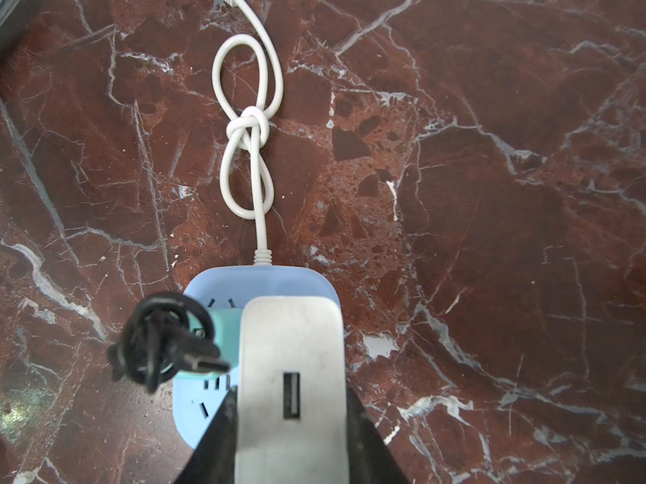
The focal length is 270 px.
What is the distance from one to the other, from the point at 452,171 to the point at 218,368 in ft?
0.609

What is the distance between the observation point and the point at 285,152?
0.664 feet

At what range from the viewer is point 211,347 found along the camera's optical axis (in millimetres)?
76

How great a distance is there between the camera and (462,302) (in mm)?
184

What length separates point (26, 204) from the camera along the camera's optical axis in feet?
0.646

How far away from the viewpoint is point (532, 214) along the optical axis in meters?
0.193

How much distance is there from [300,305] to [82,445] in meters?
0.211

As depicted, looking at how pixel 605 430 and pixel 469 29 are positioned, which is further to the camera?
pixel 469 29

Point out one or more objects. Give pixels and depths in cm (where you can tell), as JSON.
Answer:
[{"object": "white charger block", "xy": [292, 335], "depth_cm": 8.4}, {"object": "coiled black cable", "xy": [157, 343]}]

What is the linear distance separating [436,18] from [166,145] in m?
0.227

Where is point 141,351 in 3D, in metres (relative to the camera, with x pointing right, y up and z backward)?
(-0.055, -0.031, -0.075)

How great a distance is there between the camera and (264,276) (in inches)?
6.14

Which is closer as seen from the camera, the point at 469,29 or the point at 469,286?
the point at 469,286

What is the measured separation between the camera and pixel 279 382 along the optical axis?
0.262ft

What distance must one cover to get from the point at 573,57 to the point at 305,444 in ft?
0.917

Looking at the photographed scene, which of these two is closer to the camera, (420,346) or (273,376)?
(273,376)

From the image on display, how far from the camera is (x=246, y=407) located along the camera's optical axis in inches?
3.03

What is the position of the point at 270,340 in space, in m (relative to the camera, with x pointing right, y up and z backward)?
(-0.017, -0.028, -0.083)
